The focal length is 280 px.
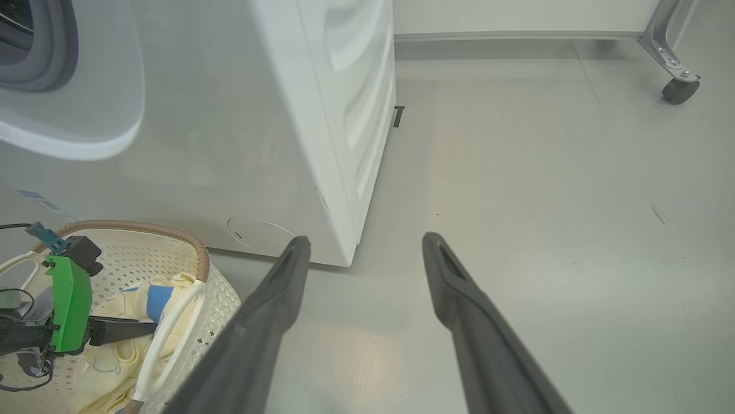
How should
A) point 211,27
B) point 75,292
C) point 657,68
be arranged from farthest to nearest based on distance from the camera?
point 657,68 > point 75,292 > point 211,27

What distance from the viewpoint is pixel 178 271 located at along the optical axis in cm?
41.0

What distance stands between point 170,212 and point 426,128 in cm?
49.9

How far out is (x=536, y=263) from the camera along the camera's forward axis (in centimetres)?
40.8

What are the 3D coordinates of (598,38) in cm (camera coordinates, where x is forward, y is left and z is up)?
(66.9, -57.0, 40.9)

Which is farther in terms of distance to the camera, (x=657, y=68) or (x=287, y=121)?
(x=657, y=68)

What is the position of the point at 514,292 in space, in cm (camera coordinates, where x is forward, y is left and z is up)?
(38.7, -20.4, -11.9)

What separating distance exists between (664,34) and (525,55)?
0.980 ft

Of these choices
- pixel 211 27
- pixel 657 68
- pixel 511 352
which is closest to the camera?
pixel 511 352

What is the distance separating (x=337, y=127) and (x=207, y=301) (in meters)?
0.227

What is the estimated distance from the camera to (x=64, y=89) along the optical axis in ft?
0.847

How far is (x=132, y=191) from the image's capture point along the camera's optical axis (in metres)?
0.352

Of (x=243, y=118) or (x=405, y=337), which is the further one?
(x=405, y=337)

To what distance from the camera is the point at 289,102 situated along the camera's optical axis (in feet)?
0.646

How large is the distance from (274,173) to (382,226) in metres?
0.253

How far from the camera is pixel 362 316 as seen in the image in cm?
39.1

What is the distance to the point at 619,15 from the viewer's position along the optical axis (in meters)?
0.625

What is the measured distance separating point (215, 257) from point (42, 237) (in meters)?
0.223

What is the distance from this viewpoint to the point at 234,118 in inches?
8.44

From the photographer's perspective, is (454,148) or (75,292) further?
(454,148)

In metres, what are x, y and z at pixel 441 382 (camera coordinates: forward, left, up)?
(0.332, -0.090, -0.208)

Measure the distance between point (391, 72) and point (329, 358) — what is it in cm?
49.7

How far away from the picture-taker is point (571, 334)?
0.346m
